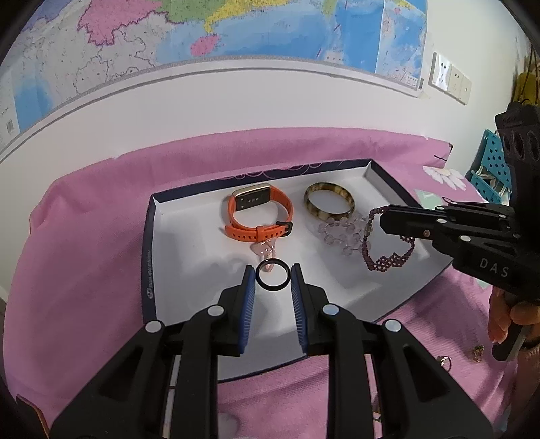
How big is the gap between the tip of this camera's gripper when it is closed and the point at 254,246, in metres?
0.065

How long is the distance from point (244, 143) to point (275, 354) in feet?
0.861

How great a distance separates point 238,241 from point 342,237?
4.09 inches

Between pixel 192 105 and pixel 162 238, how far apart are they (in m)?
0.182

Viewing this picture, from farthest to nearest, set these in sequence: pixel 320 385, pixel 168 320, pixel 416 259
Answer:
1. pixel 416 259
2. pixel 168 320
3. pixel 320 385

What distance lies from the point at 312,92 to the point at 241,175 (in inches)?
7.21

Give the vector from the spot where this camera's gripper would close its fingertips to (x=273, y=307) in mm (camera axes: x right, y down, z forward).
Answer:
(2, 37, 26)

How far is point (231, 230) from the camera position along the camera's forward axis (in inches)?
7.55

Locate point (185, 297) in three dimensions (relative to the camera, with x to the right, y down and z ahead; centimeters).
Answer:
(-7.2, 6.6, 15.4)

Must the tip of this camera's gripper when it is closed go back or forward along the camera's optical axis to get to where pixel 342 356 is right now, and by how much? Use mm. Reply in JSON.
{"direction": "back", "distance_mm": 77}

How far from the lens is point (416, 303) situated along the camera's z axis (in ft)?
0.508

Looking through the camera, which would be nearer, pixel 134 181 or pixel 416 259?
pixel 416 259

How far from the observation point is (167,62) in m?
0.185

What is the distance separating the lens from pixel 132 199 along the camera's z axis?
0.777 ft

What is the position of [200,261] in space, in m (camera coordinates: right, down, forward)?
(-0.065, 0.040, 0.180)

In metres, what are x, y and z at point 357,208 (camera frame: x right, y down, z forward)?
(0.105, -0.011, 0.240)

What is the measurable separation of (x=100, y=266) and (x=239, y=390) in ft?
0.601

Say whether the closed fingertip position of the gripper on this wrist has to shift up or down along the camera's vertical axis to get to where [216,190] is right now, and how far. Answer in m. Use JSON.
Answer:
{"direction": "up", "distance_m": 0.065}

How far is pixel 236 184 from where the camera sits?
0.753 ft

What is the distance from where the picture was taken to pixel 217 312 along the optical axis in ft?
0.256

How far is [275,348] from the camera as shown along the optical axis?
132 millimetres

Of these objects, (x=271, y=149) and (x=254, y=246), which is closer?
(x=254, y=246)

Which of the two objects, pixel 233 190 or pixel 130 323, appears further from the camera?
pixel 233 190

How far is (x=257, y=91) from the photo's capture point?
255mm

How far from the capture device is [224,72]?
0.223 meters

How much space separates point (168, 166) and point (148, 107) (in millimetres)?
93

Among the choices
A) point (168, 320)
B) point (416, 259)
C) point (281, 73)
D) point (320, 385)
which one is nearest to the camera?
point (320, 385)
